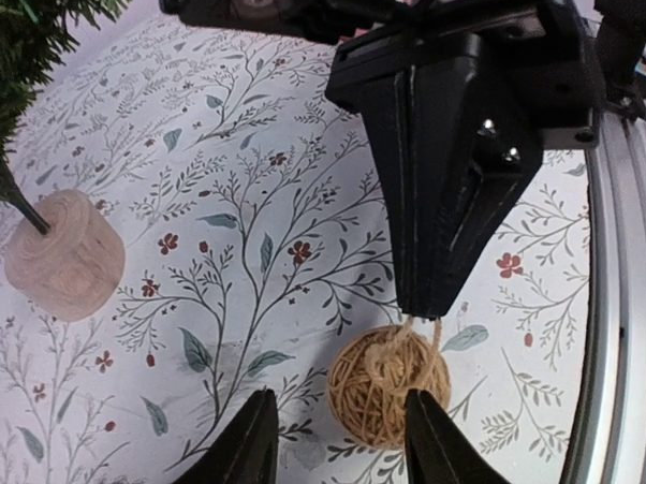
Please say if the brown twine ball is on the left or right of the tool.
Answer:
right
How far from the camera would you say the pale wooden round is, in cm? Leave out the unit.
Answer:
17.5
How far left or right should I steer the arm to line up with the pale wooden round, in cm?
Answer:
16.3 to the left
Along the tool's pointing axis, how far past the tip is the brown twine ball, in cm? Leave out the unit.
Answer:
3.4
